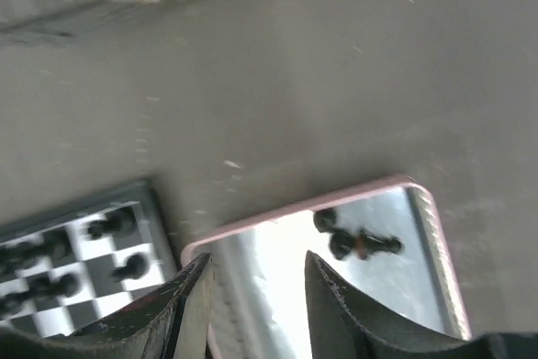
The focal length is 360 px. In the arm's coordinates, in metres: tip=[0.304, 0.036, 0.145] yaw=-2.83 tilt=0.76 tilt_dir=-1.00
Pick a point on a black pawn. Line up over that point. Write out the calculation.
Black pawn: at (134, 269)
Going straight down, the gripper lands at: (302, 214)
Offset right in the picture ≈ -0.134 m
Offset up in the picture ≈ -0.048 m
Picture right, in the arm's axes = (cos(yaw), sin(yaw)) = (cos(-2.83), sin(-2.83)) = (-0.952, -0.307)
Picture up, in the arm's axes = (-sin(yaw), cos(yaw)) = (0.307, -0.952)
Move = offset right · picture right + offset up · picture up = -0.134 · (-0.952, -0.307) + (-0.048) · (0.307, -0.952) = (0.113, 0.087) m
Goal = tip + move = (0.304, 0.036) + (0.113, 0.087) = (0.417, 0.123) m
Distance to move = √(0.113² + 0.087²) = 0.143 m
Lined up before the move (within 0.02 m)? 0.143 ≥ 0.02, so no
